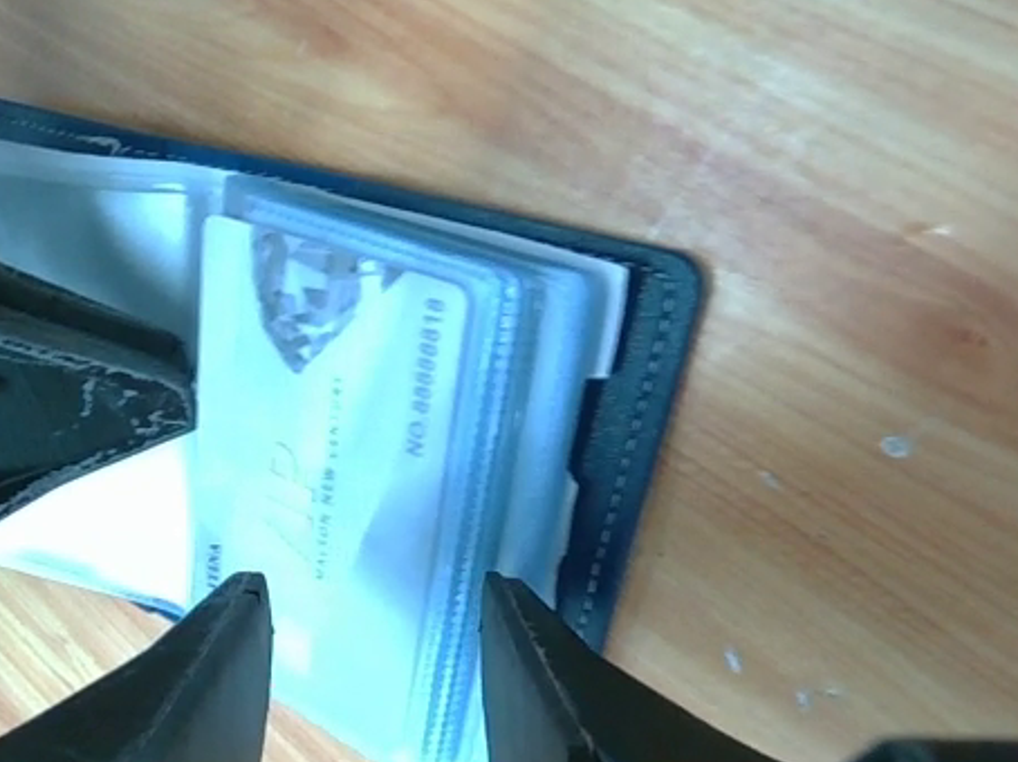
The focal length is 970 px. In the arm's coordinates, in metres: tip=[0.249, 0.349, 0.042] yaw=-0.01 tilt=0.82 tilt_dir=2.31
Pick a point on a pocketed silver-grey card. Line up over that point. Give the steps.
Pocketed silver-grey card: at (330, 422)
Where the gripper would land: (391, 571)
Offset right in the picture ≈ -0.011 m
Offset up in the picture ≈ 0.024 m
Picture right, in the arm's axes = (cos(yaw), sin(yaw)) = (cos(-0.01), sin(-0.01)) = (1.000, -0.010)
Picture up, in the arm's axes = (-sin(yaw), cos(yaw)) = (0.010, 1.000)
Move = offset right * picture right + offset up * picture up = -0.011 * (1.000, -0.010) + 0.024 * (0.010, 1.000) = (-0.011, 0.024) m
New position = tip + move = (0.249, 0.349) + (-0.011, 0.024) = (0.238, 0.373) m
Distance to move = sqrt((-0.011)^2 + 0.024^2) = 0.026 m
Lined up already (within 0.02 m)? 0.026 >= 0.02, so no
